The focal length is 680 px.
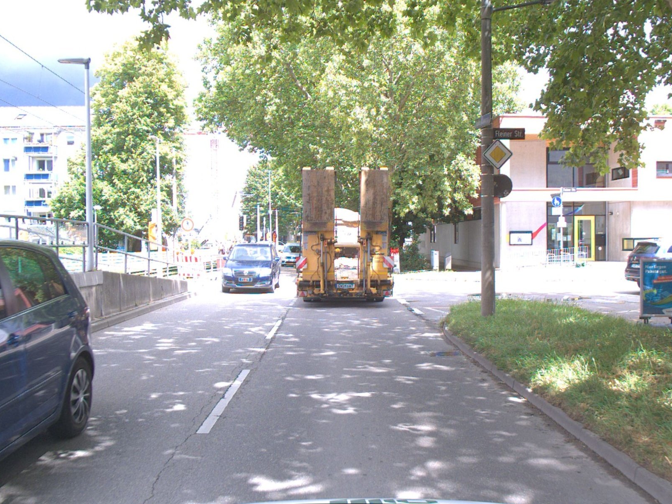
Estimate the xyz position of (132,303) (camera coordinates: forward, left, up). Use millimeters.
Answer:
(15471, 4618, -1111)

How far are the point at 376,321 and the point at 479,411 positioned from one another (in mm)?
7784

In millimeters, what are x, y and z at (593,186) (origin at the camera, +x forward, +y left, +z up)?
(40581, -15534, 3749)

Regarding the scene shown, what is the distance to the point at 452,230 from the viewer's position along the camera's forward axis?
5315cm

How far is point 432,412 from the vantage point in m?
6.49

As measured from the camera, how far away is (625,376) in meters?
6.50

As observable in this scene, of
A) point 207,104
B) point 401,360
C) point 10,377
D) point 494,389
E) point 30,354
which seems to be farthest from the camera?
point 207,104

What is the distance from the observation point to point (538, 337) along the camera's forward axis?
366 inches

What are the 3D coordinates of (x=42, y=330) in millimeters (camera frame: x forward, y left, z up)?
(4792, 2057, -522)

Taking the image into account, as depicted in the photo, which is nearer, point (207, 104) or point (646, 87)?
point (646, 87)

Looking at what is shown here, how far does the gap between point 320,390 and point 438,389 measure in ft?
4.28

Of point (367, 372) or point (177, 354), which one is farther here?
point (177, 354)

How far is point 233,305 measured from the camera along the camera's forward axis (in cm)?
1823

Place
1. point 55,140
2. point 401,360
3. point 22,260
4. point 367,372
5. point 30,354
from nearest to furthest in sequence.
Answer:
point 30,354 → point 22,260 → point 367,372 → point 401,360 → point 55,140

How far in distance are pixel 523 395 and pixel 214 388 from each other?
3337 mm

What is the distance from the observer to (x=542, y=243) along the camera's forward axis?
129ft

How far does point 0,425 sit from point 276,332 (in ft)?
28.1

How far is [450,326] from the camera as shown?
38.9 feet

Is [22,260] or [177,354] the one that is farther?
[177,354]

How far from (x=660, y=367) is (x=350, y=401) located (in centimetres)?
302

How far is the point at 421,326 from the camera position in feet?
43.8

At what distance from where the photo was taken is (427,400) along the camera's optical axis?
6.90 m

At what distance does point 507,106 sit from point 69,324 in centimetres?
3475
